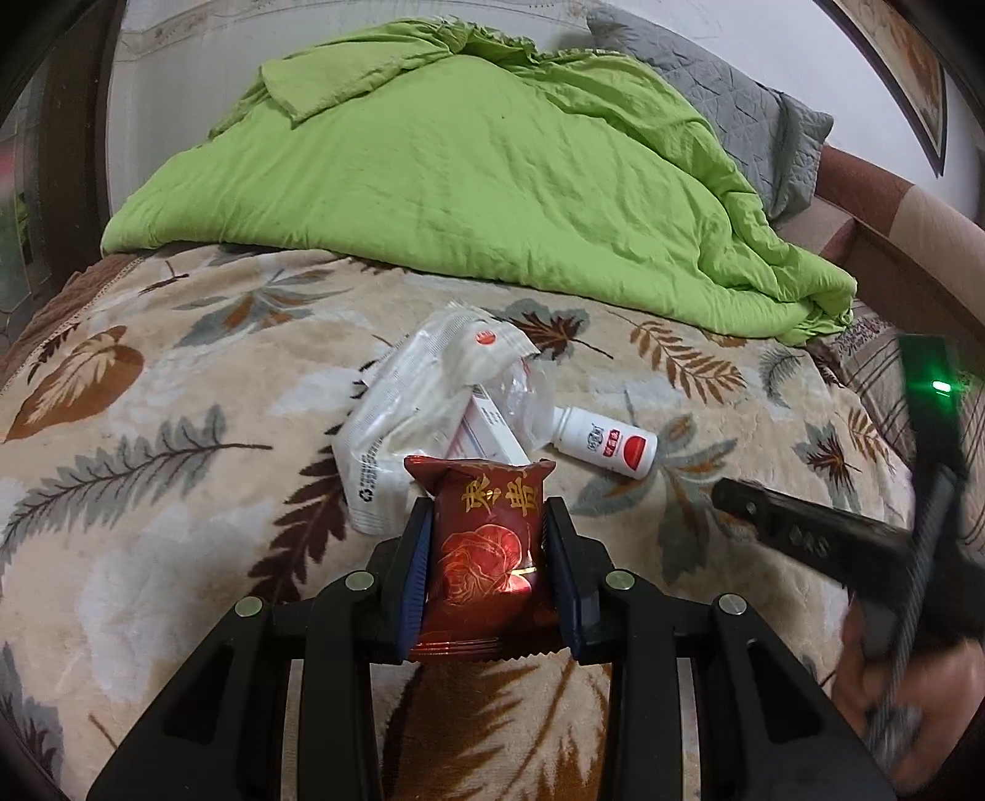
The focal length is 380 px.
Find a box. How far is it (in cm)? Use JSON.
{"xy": [493, 432], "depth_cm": 17.1}
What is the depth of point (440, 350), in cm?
17.3
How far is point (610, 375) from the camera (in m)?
0.31
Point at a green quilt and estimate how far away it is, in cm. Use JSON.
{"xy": [481, 185], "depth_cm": 40.3}
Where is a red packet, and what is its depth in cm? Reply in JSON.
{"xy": [490, 549], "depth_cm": 9.3}
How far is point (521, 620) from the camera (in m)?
0.09
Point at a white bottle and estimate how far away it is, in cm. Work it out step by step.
Location: (607, 441)
Edges: (594, 464), (609, 418)
Size in pixels = sqrt((609 - 594)^2 + (464 - 418)^2) = 48 px
Real size ≈ 3.0 cm
Distance from the camera = focal length * real size / size in pixels = 380 * 3.0 / 48 = 23.8 cm
